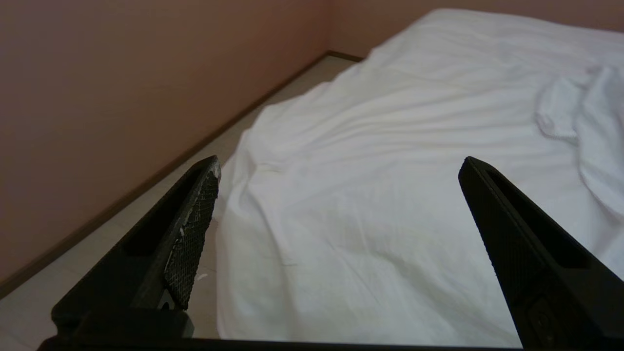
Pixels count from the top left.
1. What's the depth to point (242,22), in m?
1.488 m
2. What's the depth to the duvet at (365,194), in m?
0.480 m
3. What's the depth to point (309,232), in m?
0.475 m
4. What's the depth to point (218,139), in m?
1.572 m
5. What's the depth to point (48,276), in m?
0.958 m
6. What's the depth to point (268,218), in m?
0.473 m
